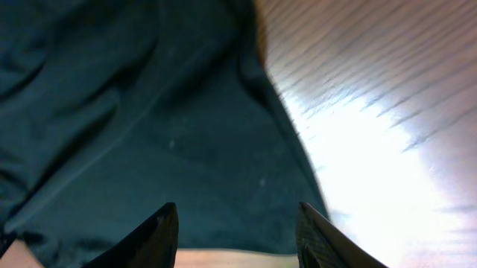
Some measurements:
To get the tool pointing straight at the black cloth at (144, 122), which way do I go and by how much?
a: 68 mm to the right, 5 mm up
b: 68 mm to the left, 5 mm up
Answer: b
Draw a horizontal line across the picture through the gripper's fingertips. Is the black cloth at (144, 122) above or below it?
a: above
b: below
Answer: a
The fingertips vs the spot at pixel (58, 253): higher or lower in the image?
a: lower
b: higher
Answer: b
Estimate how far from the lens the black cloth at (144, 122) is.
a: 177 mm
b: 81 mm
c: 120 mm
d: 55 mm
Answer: a
